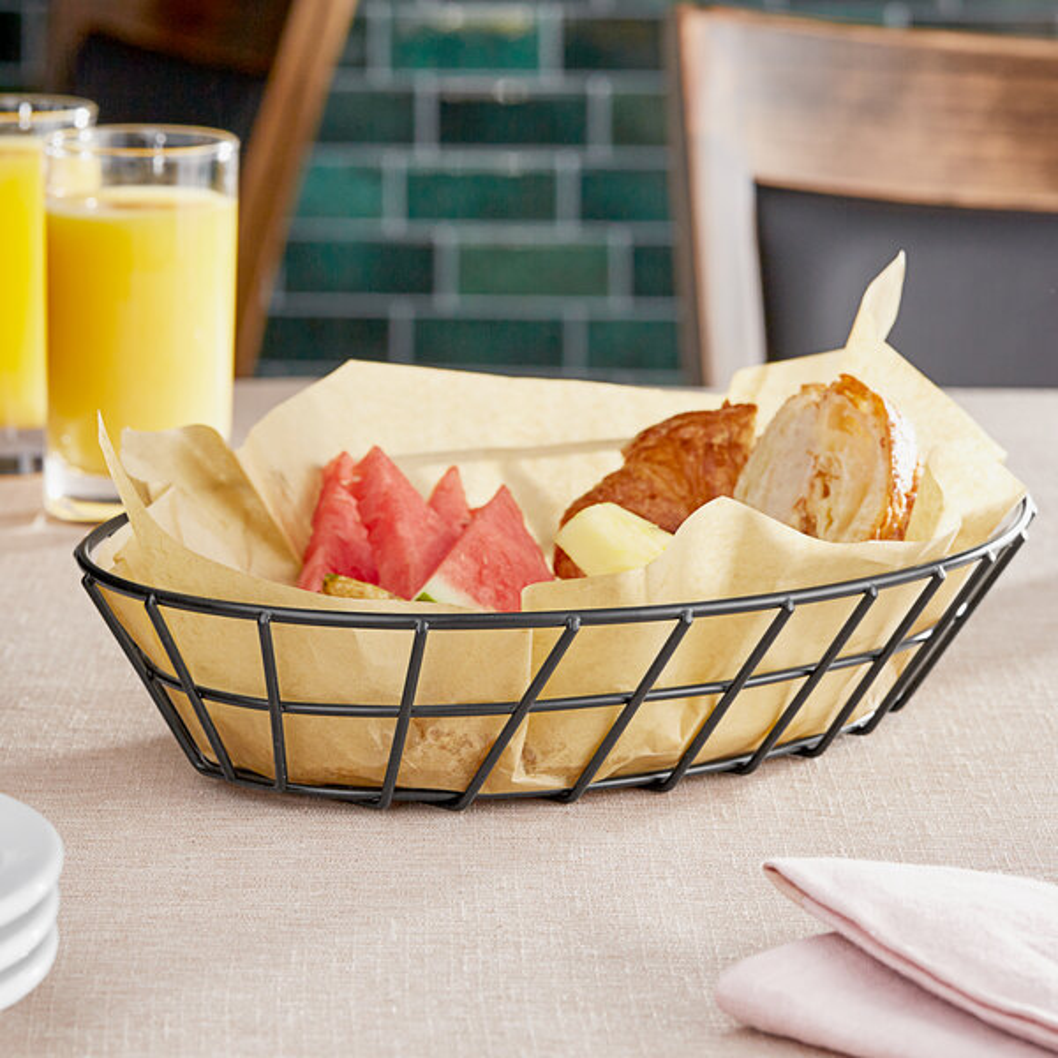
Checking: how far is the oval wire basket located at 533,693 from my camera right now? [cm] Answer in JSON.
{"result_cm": 60.2}
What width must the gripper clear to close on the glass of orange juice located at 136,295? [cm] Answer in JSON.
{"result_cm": 6.4}
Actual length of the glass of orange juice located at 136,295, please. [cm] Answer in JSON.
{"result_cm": 13.7}
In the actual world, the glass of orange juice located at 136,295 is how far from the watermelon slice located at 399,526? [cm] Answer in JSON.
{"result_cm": 22.0}
